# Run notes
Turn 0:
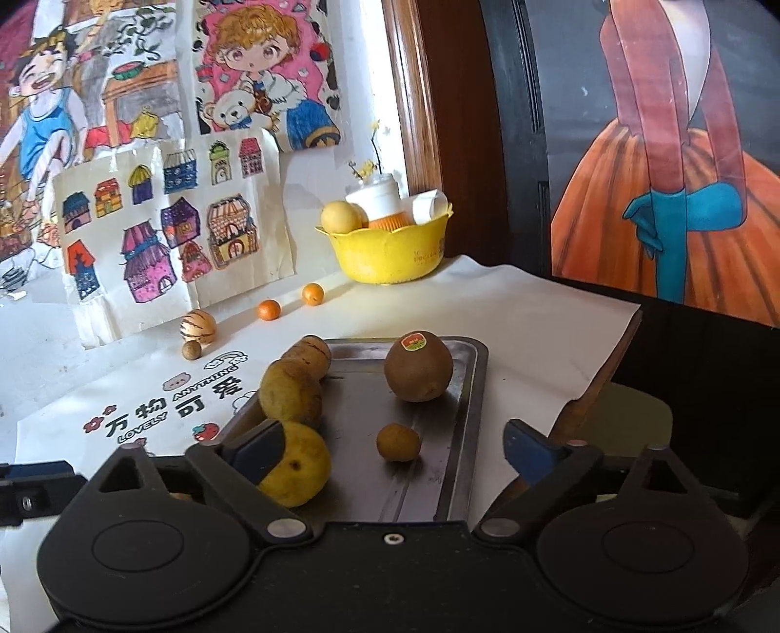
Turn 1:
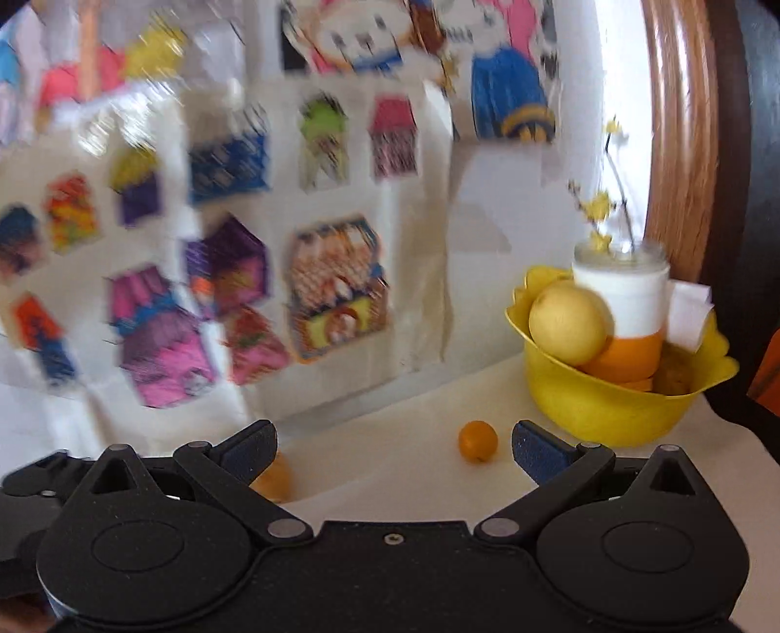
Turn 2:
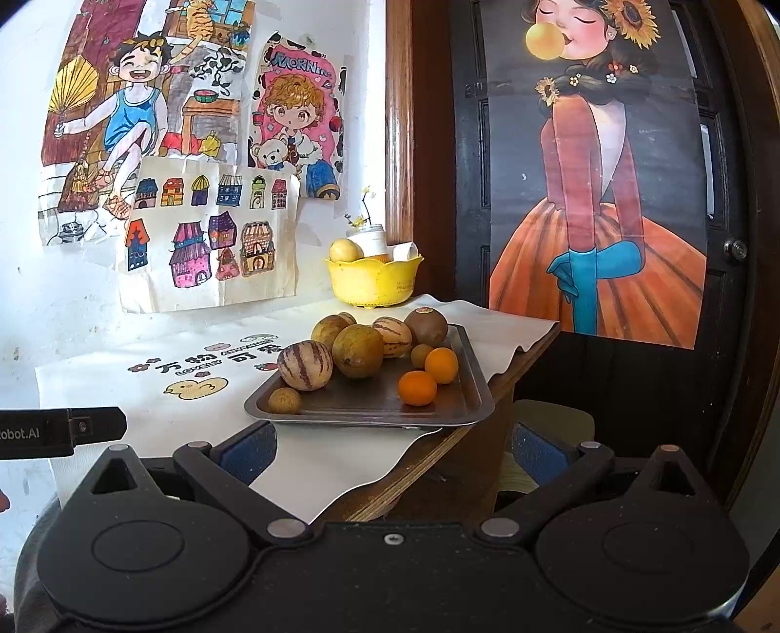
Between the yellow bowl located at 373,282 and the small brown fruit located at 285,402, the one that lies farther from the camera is the yellow bowl.
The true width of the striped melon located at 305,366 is 5.1 centimeters.
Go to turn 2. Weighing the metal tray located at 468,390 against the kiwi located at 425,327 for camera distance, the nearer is the metal tray.
